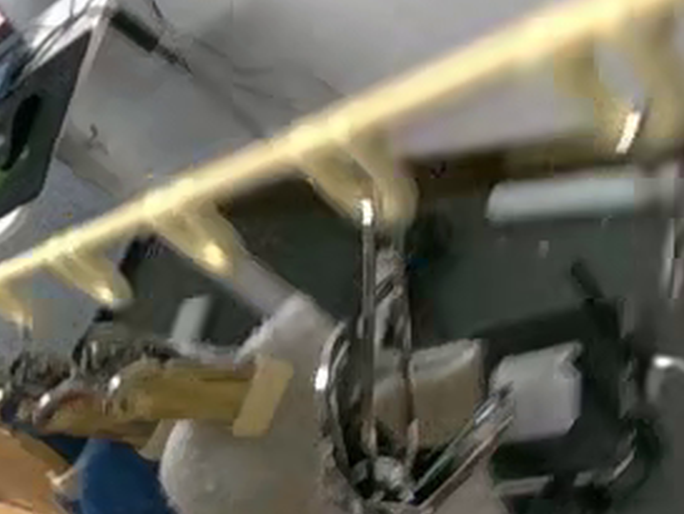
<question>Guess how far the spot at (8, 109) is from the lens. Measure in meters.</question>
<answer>1.155 meters.</answer>
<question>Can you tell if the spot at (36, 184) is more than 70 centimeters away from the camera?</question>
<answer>Yes.</answer>
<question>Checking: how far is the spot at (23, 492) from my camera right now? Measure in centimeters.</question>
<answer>56.7 centimeters.</answer>
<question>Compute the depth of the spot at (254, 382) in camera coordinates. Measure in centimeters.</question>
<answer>21.1 centimeters.</answer>
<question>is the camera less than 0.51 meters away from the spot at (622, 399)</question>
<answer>No.</answer>
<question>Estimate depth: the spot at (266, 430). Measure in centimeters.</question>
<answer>21.4 centimeters.</answer>
